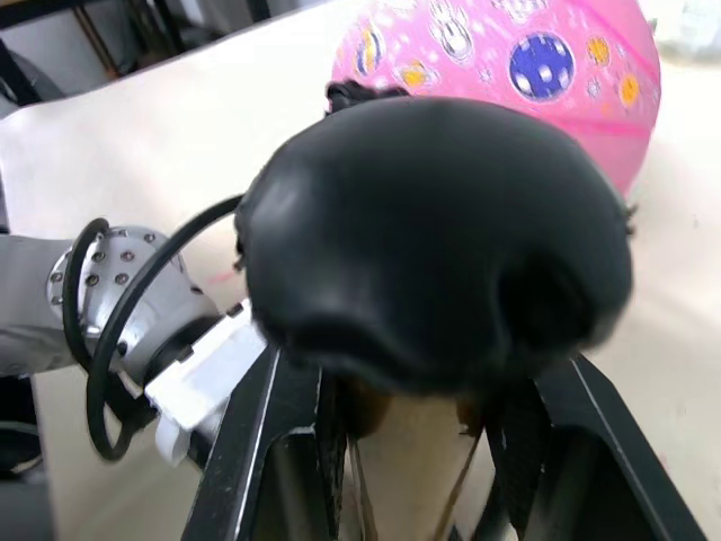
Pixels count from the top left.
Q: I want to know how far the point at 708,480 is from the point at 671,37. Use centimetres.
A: Roughly 42.4 centimetres
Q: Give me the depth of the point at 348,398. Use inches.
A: Roughly 2.9 inches
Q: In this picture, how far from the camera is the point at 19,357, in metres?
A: Roughly 0.194 metres
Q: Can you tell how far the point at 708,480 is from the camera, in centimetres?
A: Roughly 16.8 centimetres
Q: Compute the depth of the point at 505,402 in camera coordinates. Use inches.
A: Roughly 2.8 inches
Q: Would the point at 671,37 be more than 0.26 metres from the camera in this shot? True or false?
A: True
